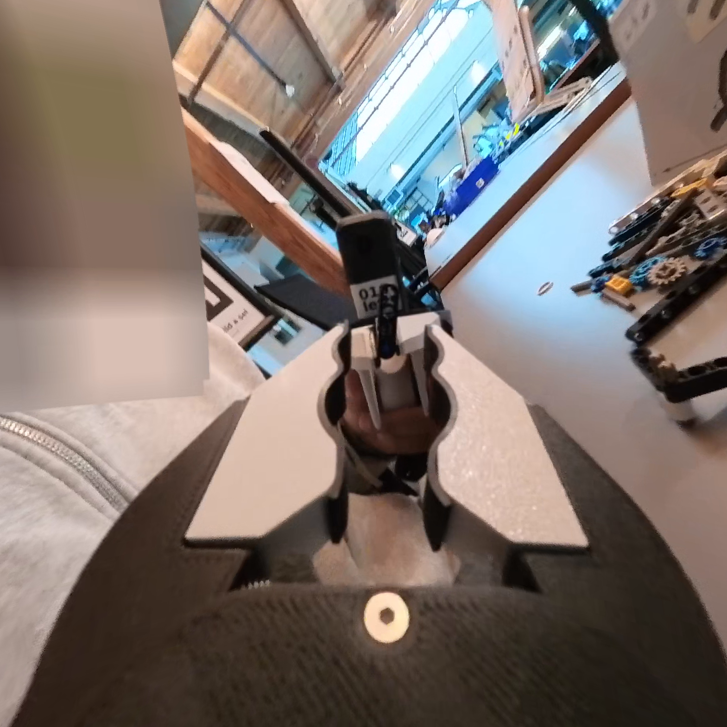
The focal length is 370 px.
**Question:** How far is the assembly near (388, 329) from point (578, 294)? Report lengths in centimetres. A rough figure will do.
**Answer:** Looks like 19 cm.

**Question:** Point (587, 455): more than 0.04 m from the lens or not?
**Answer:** Yes

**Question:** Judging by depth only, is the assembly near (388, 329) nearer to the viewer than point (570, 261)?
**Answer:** Yes

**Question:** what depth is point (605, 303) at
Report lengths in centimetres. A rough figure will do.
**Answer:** It's roughly 23 cm from the lens.

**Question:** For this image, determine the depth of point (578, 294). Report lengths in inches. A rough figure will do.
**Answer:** It's roughly 11 in from the lens.

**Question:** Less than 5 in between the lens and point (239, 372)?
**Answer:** No

